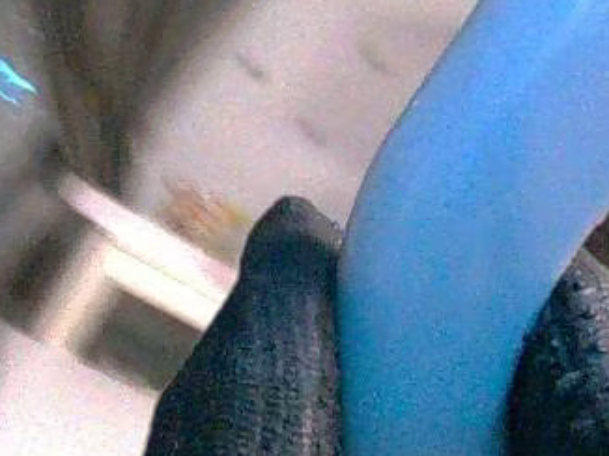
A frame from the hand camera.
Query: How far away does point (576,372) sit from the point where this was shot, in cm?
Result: 6.3 centimeters
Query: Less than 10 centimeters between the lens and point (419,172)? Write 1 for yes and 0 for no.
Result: 1
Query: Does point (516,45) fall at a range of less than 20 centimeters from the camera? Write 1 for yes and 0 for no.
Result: 1
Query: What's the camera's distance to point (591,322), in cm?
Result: 6.7 centimeters
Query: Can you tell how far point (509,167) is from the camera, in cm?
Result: 6.7 centimeters
